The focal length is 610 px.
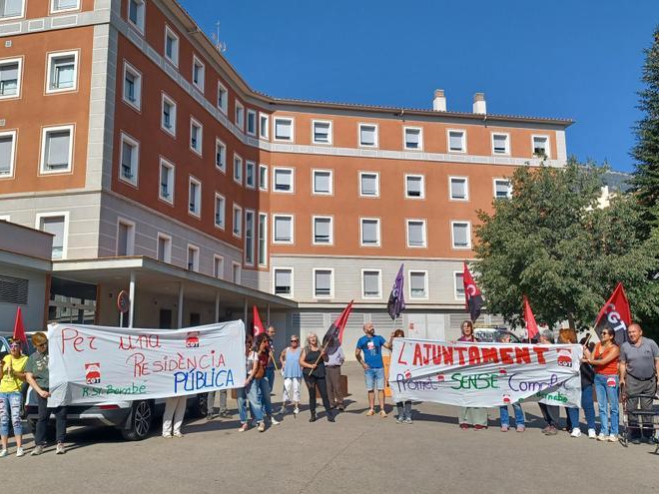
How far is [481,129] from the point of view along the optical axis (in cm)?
4447

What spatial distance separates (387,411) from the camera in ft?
45.9

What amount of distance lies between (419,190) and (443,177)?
2.02 m

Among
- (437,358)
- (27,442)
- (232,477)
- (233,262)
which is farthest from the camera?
(233,262)

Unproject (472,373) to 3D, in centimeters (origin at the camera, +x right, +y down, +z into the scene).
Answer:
(270, 239, 1161)

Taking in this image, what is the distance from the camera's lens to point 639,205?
30.8 metres

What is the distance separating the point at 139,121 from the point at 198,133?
6.26 m

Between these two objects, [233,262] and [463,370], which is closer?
[463,370]

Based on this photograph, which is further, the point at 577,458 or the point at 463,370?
the point at 463,370

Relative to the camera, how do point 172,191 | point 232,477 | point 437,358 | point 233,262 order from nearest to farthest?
point 232,477 < point 437,358 < point 172,191 < point 233,262

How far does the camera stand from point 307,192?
41364 millimetres

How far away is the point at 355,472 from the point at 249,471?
1.33 metres

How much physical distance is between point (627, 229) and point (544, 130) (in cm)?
2176

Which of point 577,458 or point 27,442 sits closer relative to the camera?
point 577,458

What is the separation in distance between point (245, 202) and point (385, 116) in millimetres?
12054

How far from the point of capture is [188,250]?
30817 mm

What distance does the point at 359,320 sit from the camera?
134 feet

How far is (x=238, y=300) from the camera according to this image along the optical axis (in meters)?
32.1

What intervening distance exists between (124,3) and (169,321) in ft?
47.2

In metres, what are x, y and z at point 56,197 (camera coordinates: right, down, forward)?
(-10.44, -1.91, 23.40)

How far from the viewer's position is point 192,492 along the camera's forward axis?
6621 mm

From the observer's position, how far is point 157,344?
1087cm

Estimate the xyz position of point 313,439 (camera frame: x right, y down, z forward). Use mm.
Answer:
(-273, 3179, 10139)
